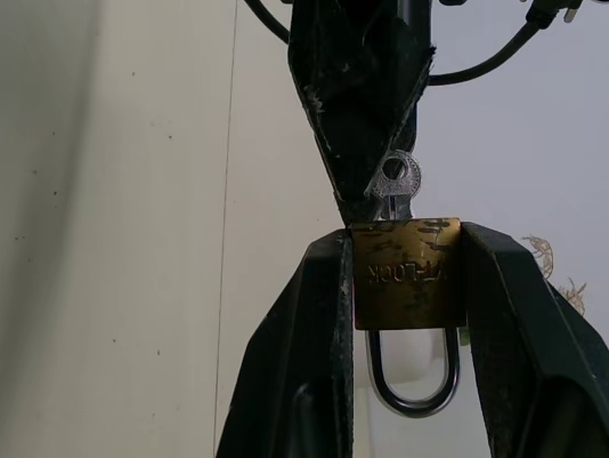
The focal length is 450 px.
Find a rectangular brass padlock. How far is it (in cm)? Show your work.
Position in the image: (406, 259)
Opposite edges: (405, 220), (410, 328)
Apparent size = √((410 - 405)² + (328 - 220)²) = 108 px
True size ≈ 2.3 cm
Depth = focal length · true size / apparent size = 450 · 2.3 / 108 = 9.6 cm
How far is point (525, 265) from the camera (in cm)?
7.5
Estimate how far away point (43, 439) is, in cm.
18.1
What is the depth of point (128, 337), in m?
0.236
